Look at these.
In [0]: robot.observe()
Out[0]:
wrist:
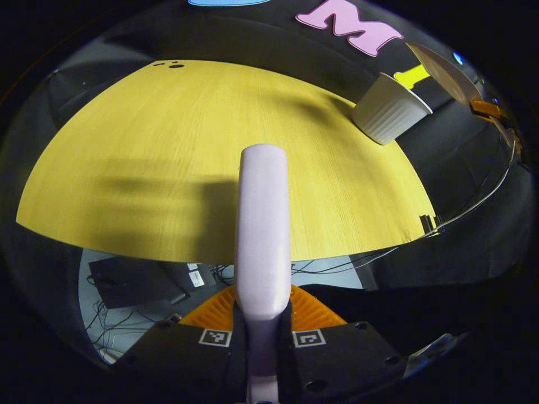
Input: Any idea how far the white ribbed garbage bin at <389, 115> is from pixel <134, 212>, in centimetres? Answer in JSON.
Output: {"result_cm": 65.2}
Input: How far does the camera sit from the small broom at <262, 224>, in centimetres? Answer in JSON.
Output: {"result_cm": 11.5}
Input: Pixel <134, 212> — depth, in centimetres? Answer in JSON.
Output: {"result_cm": 16.0}
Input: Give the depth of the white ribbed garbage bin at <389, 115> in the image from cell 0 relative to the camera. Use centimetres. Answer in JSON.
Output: {"result_cm": 39.7}
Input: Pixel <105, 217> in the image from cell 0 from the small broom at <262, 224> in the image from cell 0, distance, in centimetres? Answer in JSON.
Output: {"result_cm": 18.4}
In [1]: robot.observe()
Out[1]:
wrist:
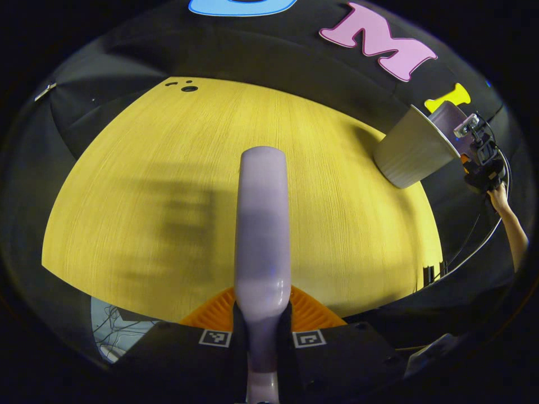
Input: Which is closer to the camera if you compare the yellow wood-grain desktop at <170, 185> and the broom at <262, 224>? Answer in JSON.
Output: {"result": "broom"}
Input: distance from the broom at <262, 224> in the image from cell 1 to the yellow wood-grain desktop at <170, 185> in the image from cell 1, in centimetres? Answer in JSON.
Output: {"result_cm": 22.3}
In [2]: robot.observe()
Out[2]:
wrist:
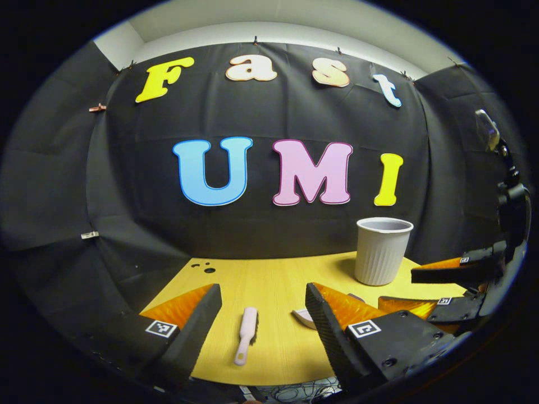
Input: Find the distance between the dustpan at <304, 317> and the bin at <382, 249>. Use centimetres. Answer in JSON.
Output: {"result_cm": 36.9}
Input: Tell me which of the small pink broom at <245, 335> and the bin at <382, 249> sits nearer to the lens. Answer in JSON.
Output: {"result": "small pink broom"}
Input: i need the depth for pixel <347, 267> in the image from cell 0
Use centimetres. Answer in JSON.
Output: {"result_cm": 115.4}
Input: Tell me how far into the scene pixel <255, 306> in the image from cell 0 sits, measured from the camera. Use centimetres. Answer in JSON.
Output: {"result_cm": 9.2}
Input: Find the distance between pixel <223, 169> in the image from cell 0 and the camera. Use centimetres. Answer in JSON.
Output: {"result_cm": 23.2}
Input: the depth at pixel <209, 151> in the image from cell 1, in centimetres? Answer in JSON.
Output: {"result_cm": 32.1}
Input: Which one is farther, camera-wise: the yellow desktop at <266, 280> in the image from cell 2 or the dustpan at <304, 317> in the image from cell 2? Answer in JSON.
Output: {"result": "yellow desktop"}
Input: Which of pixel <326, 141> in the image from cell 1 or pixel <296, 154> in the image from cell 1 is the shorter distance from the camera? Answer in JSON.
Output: {"result": "pixel <296, 154> in the image from cell 1"}
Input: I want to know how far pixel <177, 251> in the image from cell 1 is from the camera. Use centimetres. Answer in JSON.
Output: {"result_cm": 22.1}
